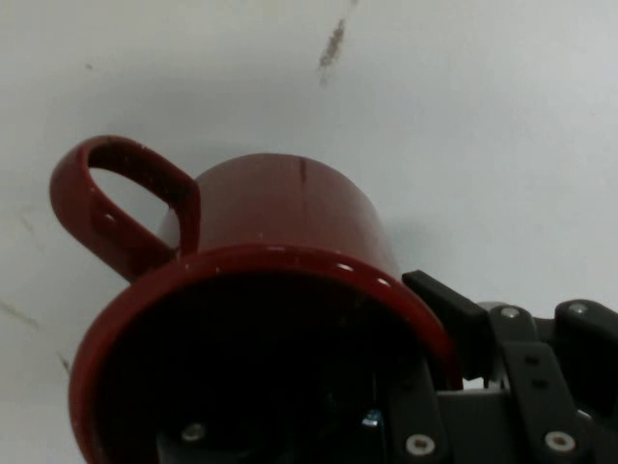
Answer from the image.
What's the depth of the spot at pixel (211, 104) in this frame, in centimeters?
26.0 centimeters
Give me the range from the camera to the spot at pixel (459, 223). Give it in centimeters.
26.2 centimeters
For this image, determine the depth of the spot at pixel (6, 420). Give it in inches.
11.9 inches
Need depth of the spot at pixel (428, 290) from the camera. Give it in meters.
0.164 meters
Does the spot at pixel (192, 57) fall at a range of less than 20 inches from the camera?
Yes
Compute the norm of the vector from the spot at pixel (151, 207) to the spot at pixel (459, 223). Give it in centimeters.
14.3 centimeters
